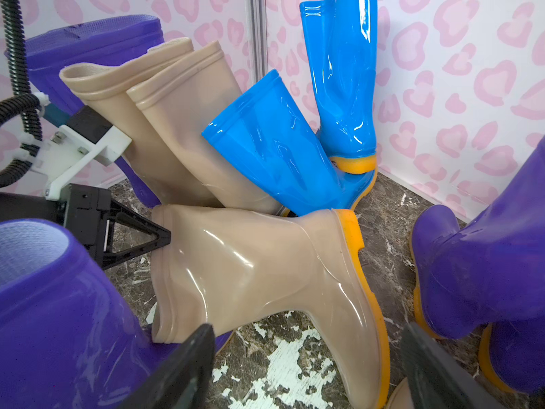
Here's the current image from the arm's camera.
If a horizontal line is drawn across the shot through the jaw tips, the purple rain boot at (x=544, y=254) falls above it.
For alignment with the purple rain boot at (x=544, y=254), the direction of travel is right.
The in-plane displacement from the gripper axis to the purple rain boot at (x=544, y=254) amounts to 18 centimetres to the right and 2 centimetres down.
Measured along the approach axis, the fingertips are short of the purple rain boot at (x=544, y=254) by 8 centimetres.
